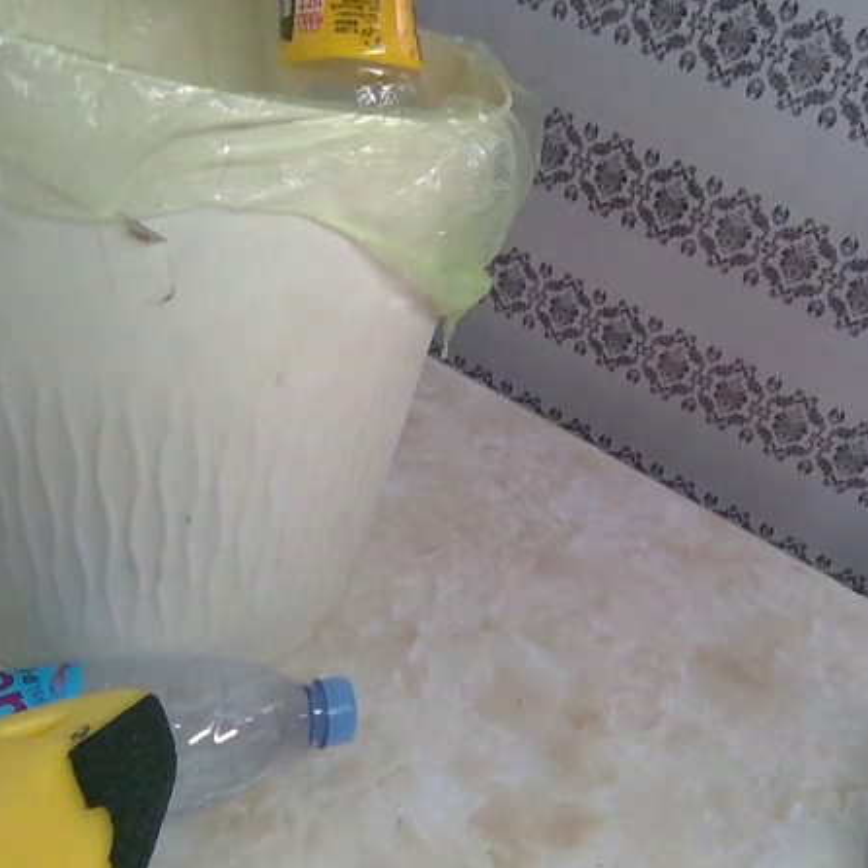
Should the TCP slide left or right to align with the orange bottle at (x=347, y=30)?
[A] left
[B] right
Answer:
A
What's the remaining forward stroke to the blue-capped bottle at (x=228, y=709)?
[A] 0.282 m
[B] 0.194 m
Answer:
B
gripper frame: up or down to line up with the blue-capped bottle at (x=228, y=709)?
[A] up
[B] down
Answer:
B
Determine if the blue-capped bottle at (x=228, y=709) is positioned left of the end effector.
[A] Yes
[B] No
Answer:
A
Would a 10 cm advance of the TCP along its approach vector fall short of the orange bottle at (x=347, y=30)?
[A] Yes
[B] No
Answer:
A
